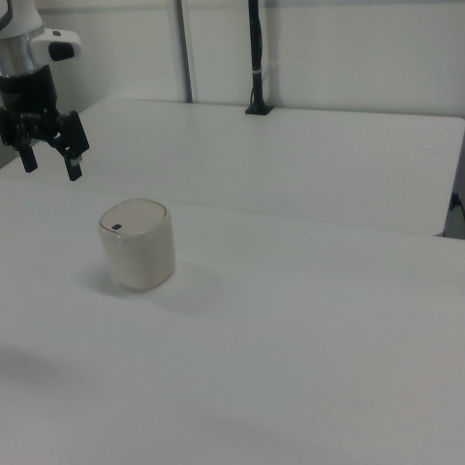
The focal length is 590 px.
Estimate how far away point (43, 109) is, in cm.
81.9
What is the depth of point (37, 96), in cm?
79.8
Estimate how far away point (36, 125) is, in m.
0.827
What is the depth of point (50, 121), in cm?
82.1
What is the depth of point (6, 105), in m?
0.812
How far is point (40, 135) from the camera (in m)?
0.837
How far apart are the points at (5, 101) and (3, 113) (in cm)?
6.3
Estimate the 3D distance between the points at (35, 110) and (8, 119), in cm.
8.9
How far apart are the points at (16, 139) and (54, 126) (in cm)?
8.1
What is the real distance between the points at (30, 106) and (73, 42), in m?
0.104
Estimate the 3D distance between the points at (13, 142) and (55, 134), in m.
0.091
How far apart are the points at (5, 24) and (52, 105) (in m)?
0.130
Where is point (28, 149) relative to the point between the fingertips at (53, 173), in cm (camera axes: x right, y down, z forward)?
-4.0, -3.8, 0.6
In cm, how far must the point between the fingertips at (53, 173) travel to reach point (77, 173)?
5.8
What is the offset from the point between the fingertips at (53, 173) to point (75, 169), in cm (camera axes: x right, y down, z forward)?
4.0, -0.3, -4.4
